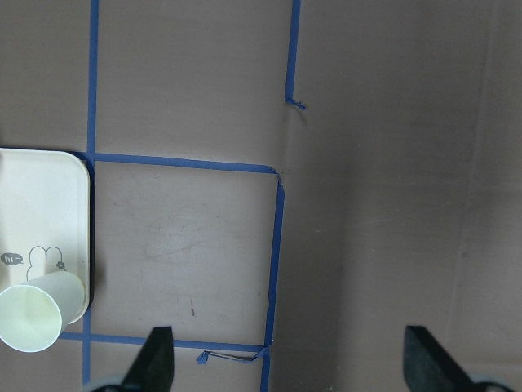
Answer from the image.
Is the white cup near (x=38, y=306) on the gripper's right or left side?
left
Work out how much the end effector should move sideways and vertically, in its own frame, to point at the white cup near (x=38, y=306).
0.300m to the left, 0.117m down
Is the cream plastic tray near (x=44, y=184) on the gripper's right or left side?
left
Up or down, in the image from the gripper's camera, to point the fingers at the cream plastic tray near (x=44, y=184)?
up
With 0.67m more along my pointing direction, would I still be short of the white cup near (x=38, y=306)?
no
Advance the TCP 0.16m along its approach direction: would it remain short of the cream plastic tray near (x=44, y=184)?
yes
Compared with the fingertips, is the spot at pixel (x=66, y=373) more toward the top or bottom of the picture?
bottom
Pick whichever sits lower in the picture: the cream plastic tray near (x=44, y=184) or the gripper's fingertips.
the gripper's fingertips
